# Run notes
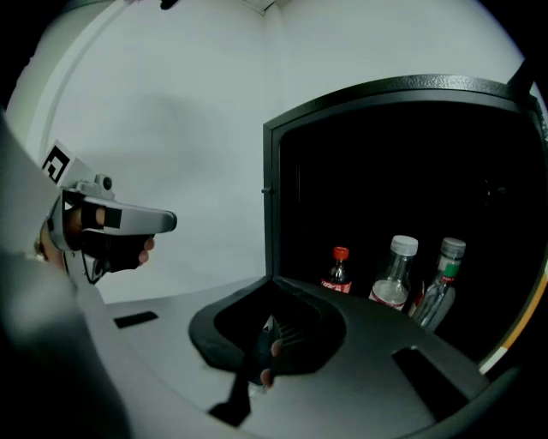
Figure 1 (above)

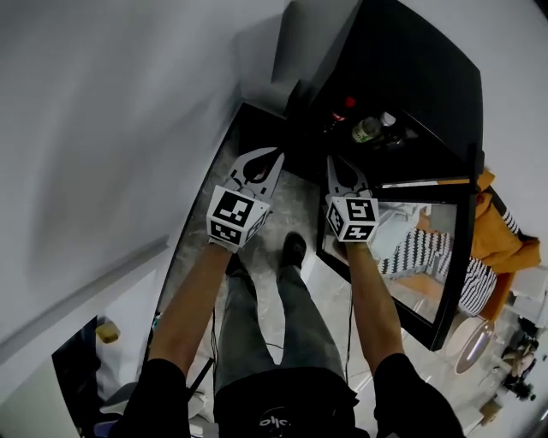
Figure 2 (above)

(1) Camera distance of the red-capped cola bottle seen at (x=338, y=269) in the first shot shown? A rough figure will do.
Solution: approximately 9 in
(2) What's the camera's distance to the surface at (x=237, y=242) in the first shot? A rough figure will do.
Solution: approximately 22 in
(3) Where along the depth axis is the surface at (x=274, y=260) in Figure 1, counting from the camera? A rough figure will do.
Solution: approximately 7 in
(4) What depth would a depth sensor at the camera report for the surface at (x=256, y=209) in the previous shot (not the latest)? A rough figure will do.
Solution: approximately 24 in
